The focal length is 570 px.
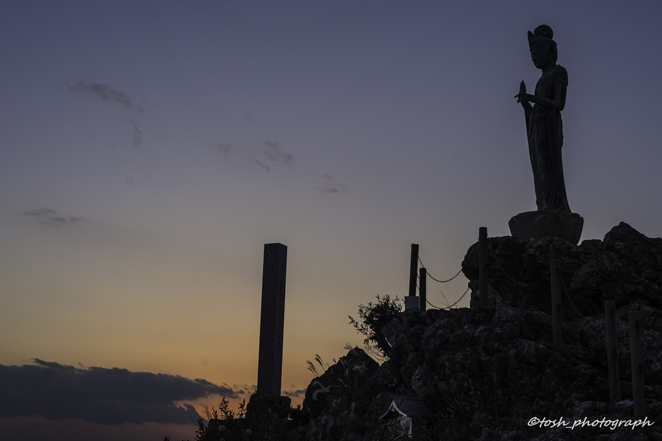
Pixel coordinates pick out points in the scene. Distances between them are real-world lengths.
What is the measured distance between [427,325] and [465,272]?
3.53 meters

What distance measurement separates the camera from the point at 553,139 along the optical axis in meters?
17.9

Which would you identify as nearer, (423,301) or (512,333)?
(512,333)

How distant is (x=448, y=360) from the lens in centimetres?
1201

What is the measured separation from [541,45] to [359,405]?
41.3 ft

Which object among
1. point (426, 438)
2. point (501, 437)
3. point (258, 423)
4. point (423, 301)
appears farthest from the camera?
point (423, 301)

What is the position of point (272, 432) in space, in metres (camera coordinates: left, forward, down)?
(1.37, 13.43, 4.96)

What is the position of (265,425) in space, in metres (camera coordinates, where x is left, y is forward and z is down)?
(1.56, 13.66, 4.89)

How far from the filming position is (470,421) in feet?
37.0

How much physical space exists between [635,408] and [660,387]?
4.32 feet

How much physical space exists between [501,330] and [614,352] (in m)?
2.40

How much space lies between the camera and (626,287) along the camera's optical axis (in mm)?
13852

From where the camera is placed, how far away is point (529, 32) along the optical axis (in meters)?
18.5

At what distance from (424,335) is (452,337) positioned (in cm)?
98

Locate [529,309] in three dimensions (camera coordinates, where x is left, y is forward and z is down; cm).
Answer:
(-491, 1420, 220)

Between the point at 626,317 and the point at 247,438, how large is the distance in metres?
9.26

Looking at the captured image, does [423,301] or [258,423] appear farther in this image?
[423,301]

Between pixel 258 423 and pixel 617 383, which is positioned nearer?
pixel 617 383

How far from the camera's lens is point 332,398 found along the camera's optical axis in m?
14.7

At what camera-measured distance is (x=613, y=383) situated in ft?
33.2

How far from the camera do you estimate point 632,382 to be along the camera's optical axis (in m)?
9.46

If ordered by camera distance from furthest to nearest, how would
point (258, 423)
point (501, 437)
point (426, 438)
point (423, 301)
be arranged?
point (423, 301) > point (258, 423) > point (426, 438) > point (501, 437)

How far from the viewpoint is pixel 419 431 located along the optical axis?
37.3 ft
